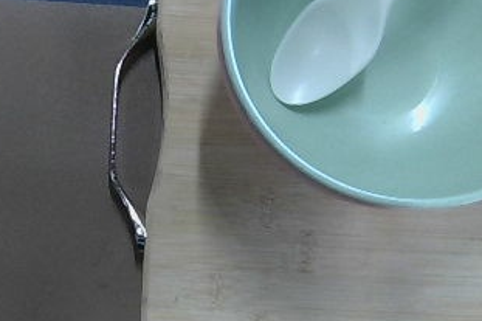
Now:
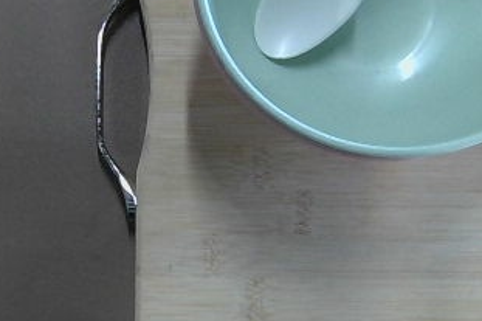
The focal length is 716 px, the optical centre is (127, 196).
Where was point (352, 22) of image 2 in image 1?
[364, 75]
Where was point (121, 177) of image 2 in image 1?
[132, 209]
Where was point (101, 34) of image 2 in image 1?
[118, 70]
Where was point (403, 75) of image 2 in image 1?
[409, 128]
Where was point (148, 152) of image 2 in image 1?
[159, 187]
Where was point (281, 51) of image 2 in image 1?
[294, 98]
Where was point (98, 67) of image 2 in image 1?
[114, 101]
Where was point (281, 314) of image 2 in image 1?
out of view
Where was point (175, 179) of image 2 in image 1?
[185, 214]
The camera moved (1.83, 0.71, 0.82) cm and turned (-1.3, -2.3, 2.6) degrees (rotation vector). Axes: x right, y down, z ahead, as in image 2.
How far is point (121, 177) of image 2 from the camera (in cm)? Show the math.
Same point in image 1: (132, 209)
Lens distortion: small
With the camera's turn undone = (132, 209) rotated by (1.3, 2.3, -2.6) degrees = (161, 192)
Parallax in x = 161 − 121 = 40 px
Pixels from centre = 161 − 127 = 34 px
Depth = (focal length × move right − pixels from centre × move ahead) ÷ parallax = (716 × 1.83 − 34 × 0.82) ÷ 40 = (1310.28 − 27.88) ÷ 40 = 1282.4 ÷ 40 = 32.1 cm
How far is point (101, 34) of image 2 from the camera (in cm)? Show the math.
Same point in image 1: (118, 70)
Lens distortion: small
With the camera's turn undone = (118, 70) rotated by (1.3, 2.3, -2.6) degrees = (141, 53)
Parallax in x = 141 − 101 = 40 px
Pixels from centre = 141 − 127 = 14 px
Depth = (focal length × move right − pixels from centre × move ahead) ÷ parallax = (716 × 1.83 − 14 × 0.82) ÷ 40 = (1310.28 − 11.48) ÷ 40 = 1298.8 ÷ 40 = 32.5 cm
